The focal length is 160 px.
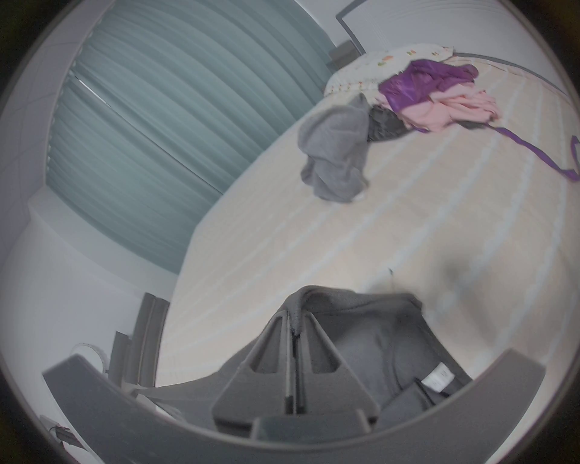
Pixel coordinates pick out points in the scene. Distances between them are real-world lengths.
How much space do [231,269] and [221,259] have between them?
0.11 m

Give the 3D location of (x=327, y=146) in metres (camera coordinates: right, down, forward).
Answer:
(0.070, -0.157, 0.260)

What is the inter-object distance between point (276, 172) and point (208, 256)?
0.46m

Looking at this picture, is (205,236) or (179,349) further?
(205,236)

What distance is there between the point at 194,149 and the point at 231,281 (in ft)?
4.38

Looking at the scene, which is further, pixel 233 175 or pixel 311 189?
pixel 233 175

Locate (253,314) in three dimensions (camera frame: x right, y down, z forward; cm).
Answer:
(-7.3, 16.6, 28.8)

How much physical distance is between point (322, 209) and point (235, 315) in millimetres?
305

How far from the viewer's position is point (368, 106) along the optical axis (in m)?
0.30

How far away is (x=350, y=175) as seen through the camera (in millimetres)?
240

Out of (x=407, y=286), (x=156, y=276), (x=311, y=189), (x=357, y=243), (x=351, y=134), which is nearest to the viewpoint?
(x=407, y=286)

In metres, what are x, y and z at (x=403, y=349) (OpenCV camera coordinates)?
(0.109, 0.112, 0.107)

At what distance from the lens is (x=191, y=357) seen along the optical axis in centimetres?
35.0

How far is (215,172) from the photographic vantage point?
1331 mm

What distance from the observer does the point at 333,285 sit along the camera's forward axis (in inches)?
8.50

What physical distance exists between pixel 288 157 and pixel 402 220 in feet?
1.77

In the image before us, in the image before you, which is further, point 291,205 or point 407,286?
point 291,205

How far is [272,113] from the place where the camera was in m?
1.11

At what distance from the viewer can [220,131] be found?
111.8 centimetres

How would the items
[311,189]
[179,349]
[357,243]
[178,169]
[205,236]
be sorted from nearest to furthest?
[357,243] → [311,189] → [179,349] → [205,236] → [178,169]

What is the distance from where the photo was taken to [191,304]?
535 millimetres

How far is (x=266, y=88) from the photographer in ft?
3.18

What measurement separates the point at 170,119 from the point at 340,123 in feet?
4.86
